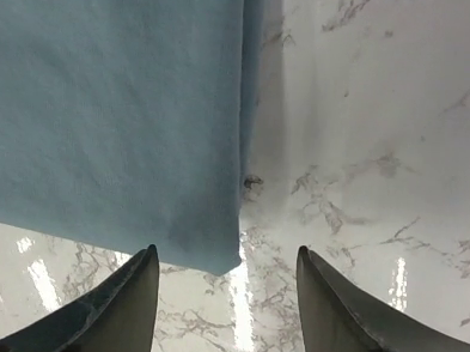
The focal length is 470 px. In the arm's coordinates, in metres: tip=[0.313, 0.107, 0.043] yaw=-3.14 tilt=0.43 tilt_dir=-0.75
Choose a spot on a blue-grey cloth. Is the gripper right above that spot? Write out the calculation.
Blue-grey cloth: pixel (55, 60)
Going straight down, the gripper lands at: (254, 205)
Error right in the image: about -0.067 m
Error up in the image: about 0.051 m
Image right, in the arm's axes = (cos(yaw), sin(yaw)) = (cos(-3.14), sin(-3.14)) = (-1.000, -0.002)
Image up, in the arm's axes = (-sin(yaw), cos(yaw)) = (0.002, -1.000)
Move = error right * image right + error up * image up = -0.067 * (-1.000, -0.002) + 0.051 * (0.002, -1.000) = (0.067, -0.051) m
New position = tip + move = (0.313, 0.107) + (0.067, -0.051) = (0.380, 0.056) m
Length of the move = sqrt(0.067^2 + (-0.051)^2) = 0.084 m
Lined up (within 0.02 m)? 0.084 >= 0.02, so no
